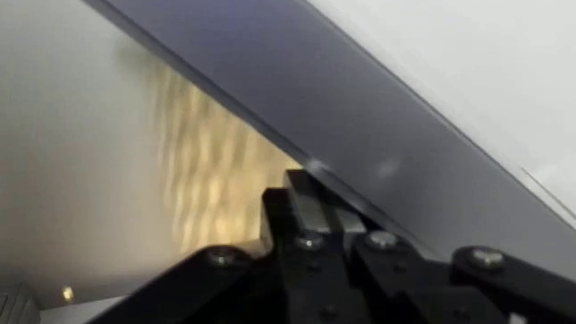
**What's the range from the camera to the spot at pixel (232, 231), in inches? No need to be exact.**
17 inches.

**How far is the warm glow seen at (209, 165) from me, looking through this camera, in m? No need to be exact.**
0.42 meters.

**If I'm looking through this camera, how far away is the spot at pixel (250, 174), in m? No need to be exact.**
Close to 0.42 meters.

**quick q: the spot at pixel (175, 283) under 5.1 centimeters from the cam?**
no

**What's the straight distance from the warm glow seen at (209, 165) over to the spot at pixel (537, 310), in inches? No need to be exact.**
Estimated: 12 inches.

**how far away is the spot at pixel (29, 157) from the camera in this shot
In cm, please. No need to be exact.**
Estimated at 39 centimeters.

